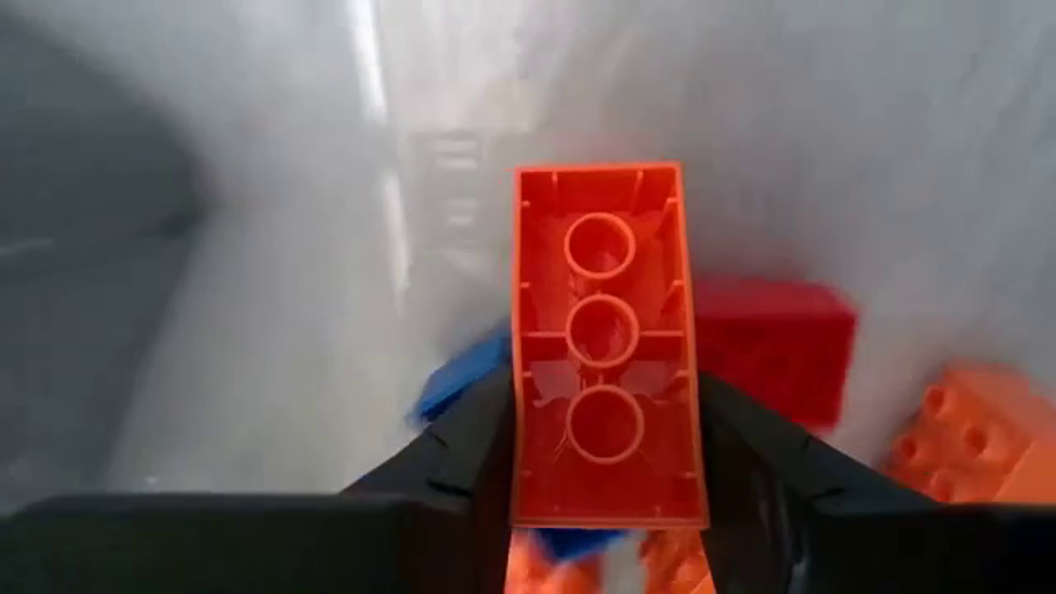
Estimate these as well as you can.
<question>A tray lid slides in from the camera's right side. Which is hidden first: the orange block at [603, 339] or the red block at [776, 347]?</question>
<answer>the red block</answer>
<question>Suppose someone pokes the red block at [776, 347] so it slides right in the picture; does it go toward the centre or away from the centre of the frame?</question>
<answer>away from the centre</answer>
